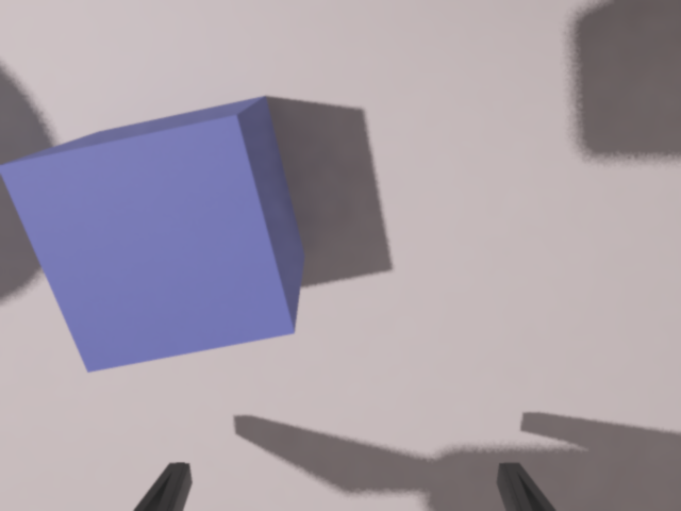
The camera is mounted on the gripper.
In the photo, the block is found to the left of the gripper.
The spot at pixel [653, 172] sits four inches from the gripper's fingertips.
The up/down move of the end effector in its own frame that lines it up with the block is three inches up.
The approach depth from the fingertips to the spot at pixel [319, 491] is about one inch.
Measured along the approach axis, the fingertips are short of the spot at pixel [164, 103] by one inch.
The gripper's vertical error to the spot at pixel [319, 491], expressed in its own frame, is one inch down.
